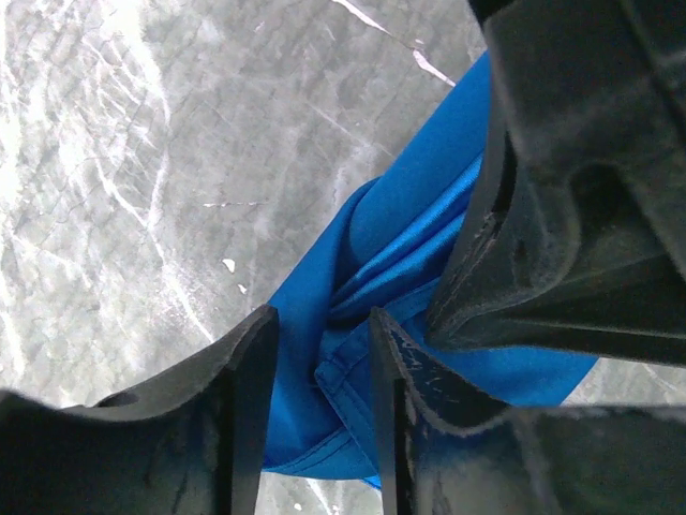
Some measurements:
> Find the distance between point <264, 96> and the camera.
About 17.1 centimeters
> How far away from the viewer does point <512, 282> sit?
About 8.5 centimeters
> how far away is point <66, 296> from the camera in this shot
About 18.5 centimeters
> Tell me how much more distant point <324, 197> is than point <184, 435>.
About 10.6 centimeters
